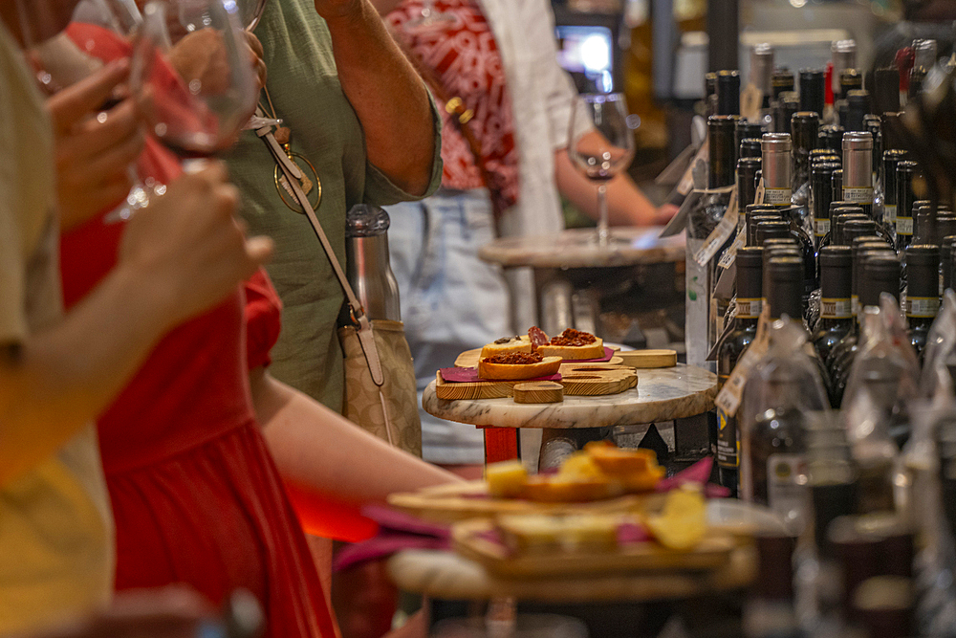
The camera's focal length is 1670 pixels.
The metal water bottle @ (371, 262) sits 2.08 m from the camera.
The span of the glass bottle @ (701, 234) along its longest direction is 0.31 m.
